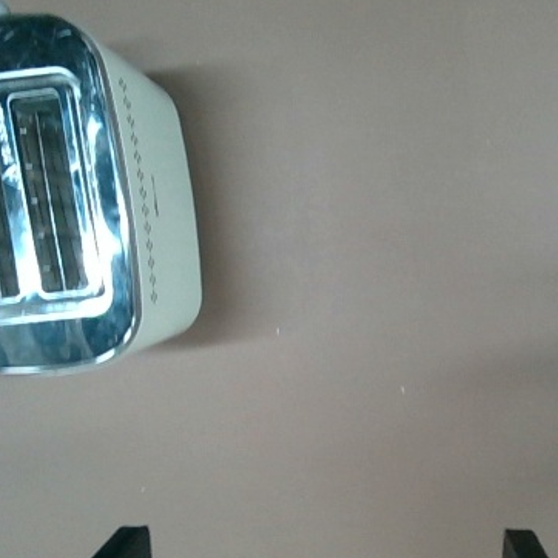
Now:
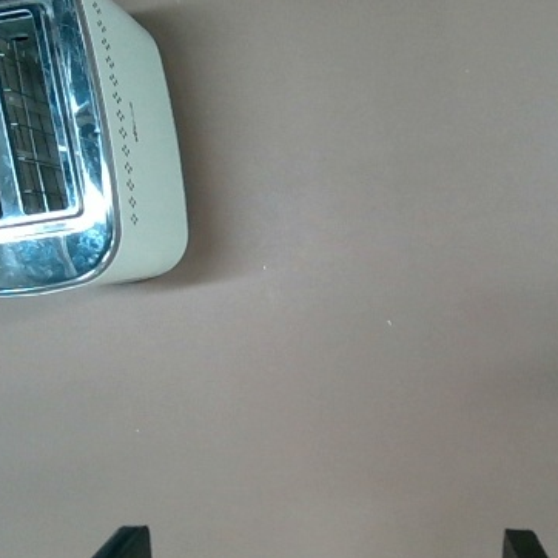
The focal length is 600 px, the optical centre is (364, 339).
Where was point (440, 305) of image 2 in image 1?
[453, 374]
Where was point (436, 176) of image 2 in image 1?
[454, 245]
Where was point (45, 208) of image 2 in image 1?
[63, 285]
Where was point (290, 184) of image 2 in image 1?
[306, 248]
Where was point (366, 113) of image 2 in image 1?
[385, 180]
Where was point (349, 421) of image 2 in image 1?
[358, 485]
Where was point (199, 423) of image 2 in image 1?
[206, 483]
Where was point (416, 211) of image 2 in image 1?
[433, 280]
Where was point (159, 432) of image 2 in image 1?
[165, 491]
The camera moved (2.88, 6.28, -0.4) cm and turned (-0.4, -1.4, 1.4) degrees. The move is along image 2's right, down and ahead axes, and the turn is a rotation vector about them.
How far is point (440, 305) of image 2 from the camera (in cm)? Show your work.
Match in image 1: (453, 374)
Lens distortion: small
With the camera's turn undone = (453, 374) rotated by (0.4, 1.4, -1.4) degrees = (469, 368)
Shift in y = 368 - 305 = 63 px
Pixels from centre = 368 - 339 = 29 px
Depth = (focal length * move down - pixels from centre * move ahead) / shift = (600 * 6.28 - 29 * (-0.4)) / 63 = (3768 - (-11.6)) / 63 = 3779.6 / 63 = 60.0 cm
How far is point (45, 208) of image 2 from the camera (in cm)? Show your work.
Match in image 1: (63, 285)
Lens distortion: small
With the camera's turn undone = (63, 285) rotated by (0.4, 1.4, -1.4) degrees = (80, 289)
Shift in y = 289 - 208 = 81 px
Pixels from centre = 289 - 339 = -50 px
Depth = (focal length * move down - pixels from centre * move ahead) / shift = (600 * 6.28 - (-50) * (-0.4)) / 81 = (3768 - 20) / 81 = 3748 / 81 = 46.3 cm
